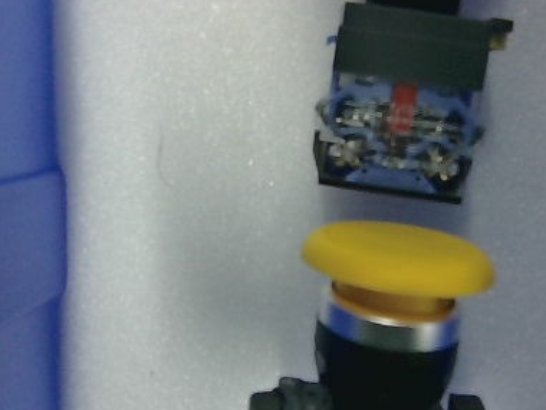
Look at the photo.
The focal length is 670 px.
Query: How far is it from the surface at (335, 101) over to the surface at (334, 369) in cm?
Result: Around 5.6 cm.
Query: Checking: how far is the surface at (528, 360) from my camera right now in cm?
Result: Around 17.7 cm.
Query: Give a pixel on the yellow button, and its distance along the optical axis in cm.
Result: (397, 259), 12.8 cm
